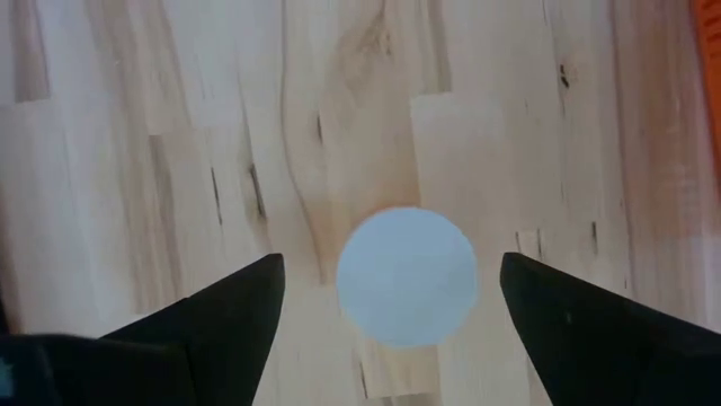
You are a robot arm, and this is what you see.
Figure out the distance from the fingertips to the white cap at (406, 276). 6 mm
